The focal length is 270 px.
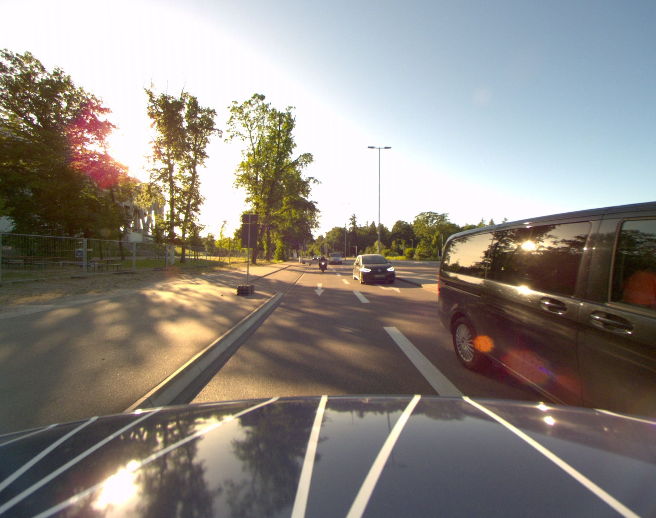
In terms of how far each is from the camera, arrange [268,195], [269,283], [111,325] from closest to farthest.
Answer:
1. [111,325]
2. [269,283]
3. [268,195]

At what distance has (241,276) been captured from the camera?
61.6 ft

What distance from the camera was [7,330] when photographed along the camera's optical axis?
5378 mm

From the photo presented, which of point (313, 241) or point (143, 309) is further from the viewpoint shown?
point (313, 241)

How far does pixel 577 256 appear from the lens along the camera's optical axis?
2090 millimetres

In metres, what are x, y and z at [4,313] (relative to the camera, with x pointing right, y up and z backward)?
(-8.00, -1.34, -6.70)

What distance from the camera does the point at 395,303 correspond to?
30.5ft

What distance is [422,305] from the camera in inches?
345

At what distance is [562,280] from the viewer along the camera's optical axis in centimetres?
211

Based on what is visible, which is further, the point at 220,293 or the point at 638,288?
the point at 220,293

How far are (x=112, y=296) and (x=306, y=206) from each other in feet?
120

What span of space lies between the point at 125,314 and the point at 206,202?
28.2 metres

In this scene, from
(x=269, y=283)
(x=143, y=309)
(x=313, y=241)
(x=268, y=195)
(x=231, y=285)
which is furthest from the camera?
(x=313, y=241)

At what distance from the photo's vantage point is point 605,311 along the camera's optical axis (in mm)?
1963

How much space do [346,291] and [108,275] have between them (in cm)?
1435

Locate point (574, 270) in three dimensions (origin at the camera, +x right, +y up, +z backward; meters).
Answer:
(1.86, -0.09, -2.10)

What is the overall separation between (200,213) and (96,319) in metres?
30.7

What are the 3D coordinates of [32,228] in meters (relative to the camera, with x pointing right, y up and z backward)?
(-24.82, 2.59, -22.74)

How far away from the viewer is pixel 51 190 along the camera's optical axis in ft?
74.1

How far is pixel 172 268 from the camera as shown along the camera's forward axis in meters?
24.1

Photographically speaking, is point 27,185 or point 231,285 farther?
point 27,185

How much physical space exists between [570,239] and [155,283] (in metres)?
15.0

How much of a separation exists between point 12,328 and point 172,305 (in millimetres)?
3309
